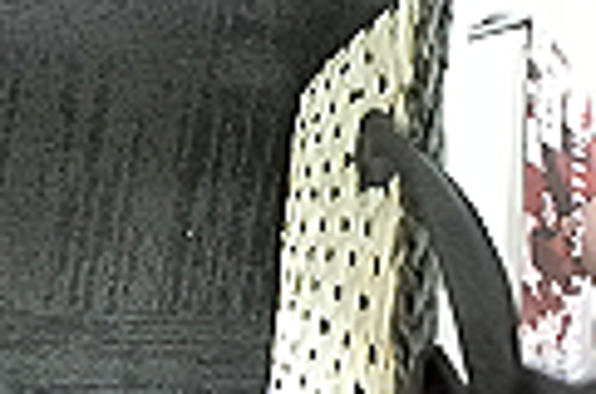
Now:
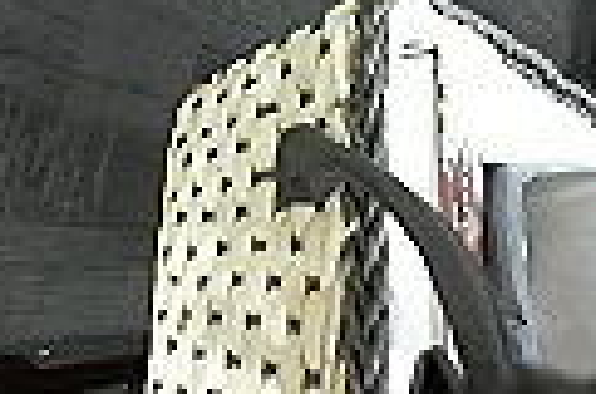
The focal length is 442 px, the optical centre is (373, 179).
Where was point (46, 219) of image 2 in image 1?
[208, 214]
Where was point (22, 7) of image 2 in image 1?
[182, 33]
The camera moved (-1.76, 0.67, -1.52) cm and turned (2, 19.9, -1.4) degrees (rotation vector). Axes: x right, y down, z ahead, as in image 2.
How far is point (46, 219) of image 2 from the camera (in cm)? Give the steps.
Match in image 1: (208, 214)
Lens distortion: small
Corrected for the turn = (208, 214) rotated by (-2, -19.9, 1.4) degrees = (-5, 232)
Disparity in x = -5 - 46 = -51 px
Pixels from centre = -5 - 373 = -378 px
Depth = (focal length * move right - pixels from centre * move ahead) / disparity = (442 * (-1.76) - (-378) * (-1.52)) / (-51) = (-777.92 - 574.56) / (-51) = -1352.48 / (-51) = 26.5 cm
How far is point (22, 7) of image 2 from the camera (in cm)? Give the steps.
Match in image 1: (182, 33)
Lens distortion: small
Corrected for the turn = (182, 33) rotated by (-2, -19.9, 1.4) degrees = (-34, 7)
Disparity in x = -34 - 22 = -56 px
Pixels from centre = -34 - 373 = -407 px
Depth = (focal length * move right - pixels from centre * move ahead) / disparity = (442 * (-1.76) - (-407) * (-1.52)) / (-56) = (-777.92 - 618.64) / (-56) = -1396.56 / (-56) = 24.9 cm
